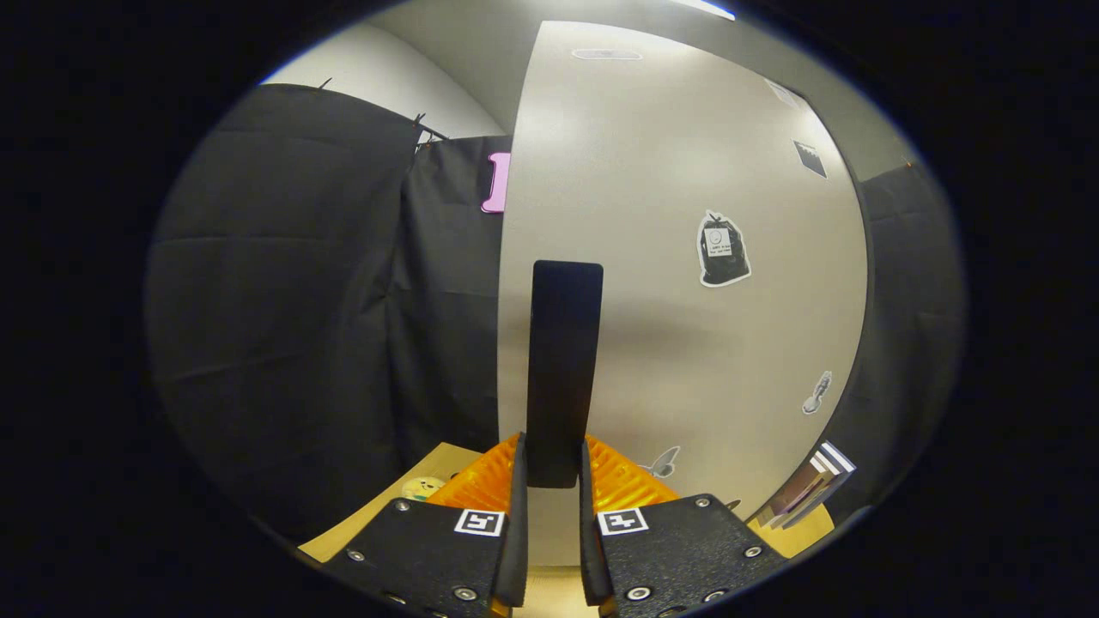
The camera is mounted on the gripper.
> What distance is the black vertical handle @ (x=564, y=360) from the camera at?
125 mm
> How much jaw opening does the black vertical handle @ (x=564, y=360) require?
29 mm
